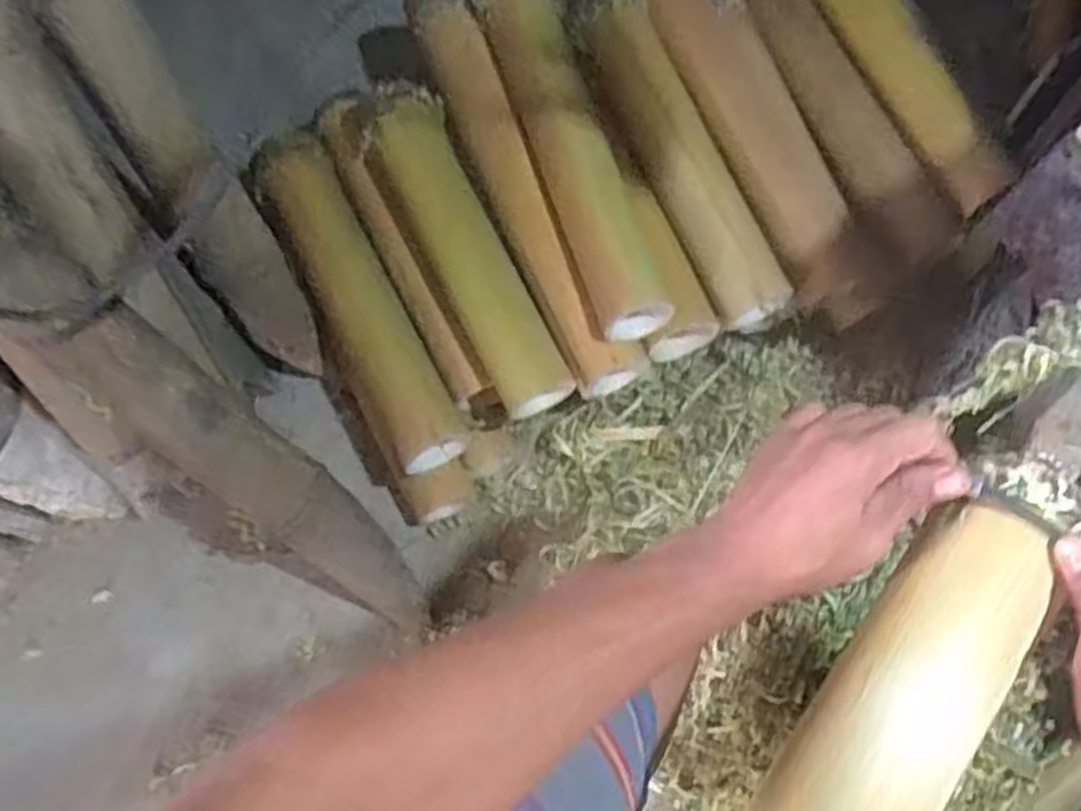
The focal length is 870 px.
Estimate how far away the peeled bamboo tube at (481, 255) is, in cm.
85.1
